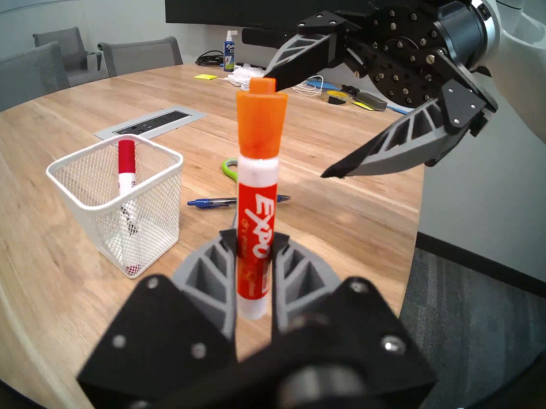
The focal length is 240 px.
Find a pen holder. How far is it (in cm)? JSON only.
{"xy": [131, 228], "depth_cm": 18.9}
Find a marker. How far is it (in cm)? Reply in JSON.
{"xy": [261, 107], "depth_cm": 8.0}
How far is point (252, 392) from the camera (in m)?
0.042
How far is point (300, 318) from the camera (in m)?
0.068
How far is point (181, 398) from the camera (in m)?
0.039
